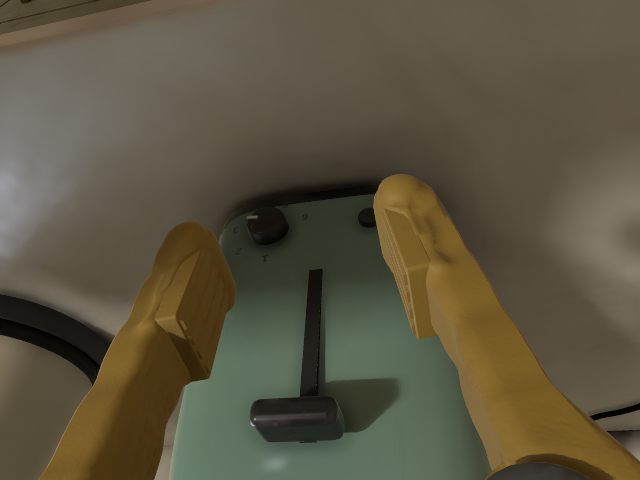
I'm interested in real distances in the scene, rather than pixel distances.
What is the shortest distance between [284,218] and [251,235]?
22 millimetres

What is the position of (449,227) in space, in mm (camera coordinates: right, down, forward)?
(31, -3, 108)

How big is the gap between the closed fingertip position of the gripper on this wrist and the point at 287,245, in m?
0.12

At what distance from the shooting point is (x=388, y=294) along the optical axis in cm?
22.4

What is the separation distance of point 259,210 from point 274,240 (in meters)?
0.02

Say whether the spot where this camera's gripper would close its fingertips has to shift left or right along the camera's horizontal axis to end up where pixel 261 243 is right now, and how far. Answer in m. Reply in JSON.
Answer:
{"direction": "left", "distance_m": 0.028}

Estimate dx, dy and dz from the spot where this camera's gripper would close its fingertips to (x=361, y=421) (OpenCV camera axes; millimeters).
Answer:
(23, 74, 51)

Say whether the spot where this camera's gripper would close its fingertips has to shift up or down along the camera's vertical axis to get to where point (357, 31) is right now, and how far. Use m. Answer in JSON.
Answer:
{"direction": "up", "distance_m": 0.103}

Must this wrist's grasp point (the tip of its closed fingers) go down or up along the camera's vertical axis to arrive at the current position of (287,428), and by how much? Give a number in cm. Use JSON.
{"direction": "down", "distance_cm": 6.8}

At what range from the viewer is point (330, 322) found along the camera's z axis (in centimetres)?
21.9

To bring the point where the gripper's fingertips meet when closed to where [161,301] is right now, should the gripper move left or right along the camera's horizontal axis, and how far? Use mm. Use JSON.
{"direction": "left", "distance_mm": 32}

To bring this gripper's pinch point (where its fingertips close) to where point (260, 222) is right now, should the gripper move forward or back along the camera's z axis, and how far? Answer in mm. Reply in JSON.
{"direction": "forward", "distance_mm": 126}

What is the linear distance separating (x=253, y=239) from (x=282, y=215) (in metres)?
0.02

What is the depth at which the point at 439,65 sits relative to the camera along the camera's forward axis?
0.23 m

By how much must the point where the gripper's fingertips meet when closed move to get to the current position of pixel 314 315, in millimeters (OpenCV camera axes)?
(3, 36, 85)

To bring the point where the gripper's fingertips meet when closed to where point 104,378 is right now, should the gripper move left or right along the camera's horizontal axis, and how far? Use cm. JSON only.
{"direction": "left", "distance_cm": 3.8}

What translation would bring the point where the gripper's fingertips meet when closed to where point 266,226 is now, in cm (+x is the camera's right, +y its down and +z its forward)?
(-2.5, -0.9, 12.2)

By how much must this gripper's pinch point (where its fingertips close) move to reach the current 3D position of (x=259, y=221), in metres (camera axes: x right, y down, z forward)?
(-0.030, -0.012, 0.127)

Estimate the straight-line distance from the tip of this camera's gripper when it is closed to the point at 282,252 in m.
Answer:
0.12

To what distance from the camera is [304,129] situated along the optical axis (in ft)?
0.86
